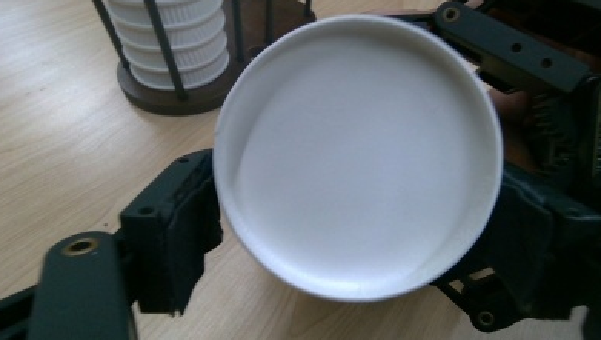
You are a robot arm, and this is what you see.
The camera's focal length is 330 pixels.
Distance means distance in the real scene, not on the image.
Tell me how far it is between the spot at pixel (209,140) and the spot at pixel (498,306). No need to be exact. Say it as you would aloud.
Twenty centimetres.

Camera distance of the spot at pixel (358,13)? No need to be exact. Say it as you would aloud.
Thirty-seven centimetres.

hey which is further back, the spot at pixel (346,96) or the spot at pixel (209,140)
The spot at pixel (209,140).

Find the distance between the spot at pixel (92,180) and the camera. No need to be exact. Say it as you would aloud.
Twenty-one centimetres.

